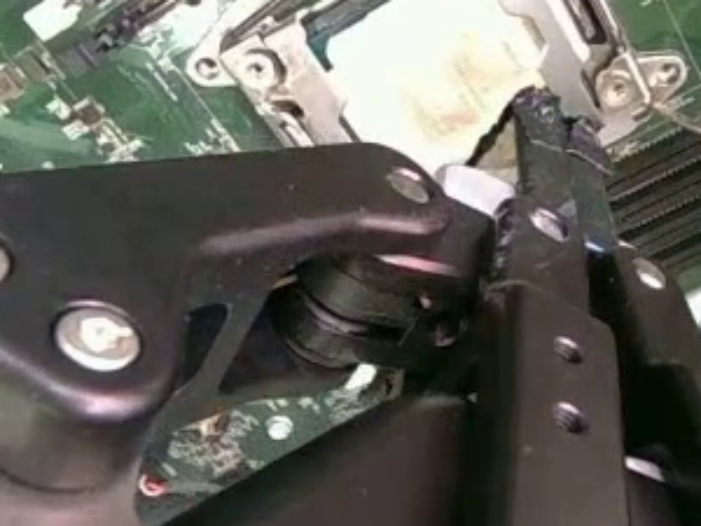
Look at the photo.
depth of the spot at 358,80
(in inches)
8.4
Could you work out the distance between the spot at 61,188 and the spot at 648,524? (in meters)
0.061
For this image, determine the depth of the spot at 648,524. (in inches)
3.3
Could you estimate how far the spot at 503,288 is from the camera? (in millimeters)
101
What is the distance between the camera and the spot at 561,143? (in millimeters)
152
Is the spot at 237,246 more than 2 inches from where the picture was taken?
yes
